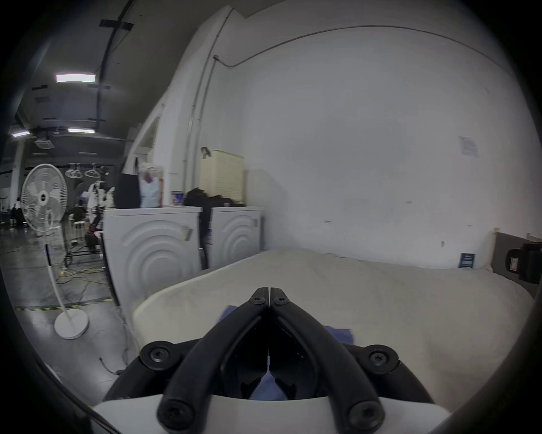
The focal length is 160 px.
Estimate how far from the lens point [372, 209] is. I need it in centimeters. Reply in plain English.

The camera sees point [372, 209] at a depth of 106.4 centimeters.

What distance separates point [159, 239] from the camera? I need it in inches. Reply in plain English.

In this image, the depth of point [159, 239] is roughly 27.9 inches.

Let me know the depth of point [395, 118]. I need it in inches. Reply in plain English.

The distance between the lens and point [395, 118] is 34.3 inches.

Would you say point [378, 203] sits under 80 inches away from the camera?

Yep

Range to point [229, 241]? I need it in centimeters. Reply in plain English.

Point [229, 241] is at a depth of 115.6 centimeters.

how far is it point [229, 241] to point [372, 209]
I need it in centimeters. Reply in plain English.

Point [372, 209] lies at a distance from point [229, 241] of about 110.6 centimeters.

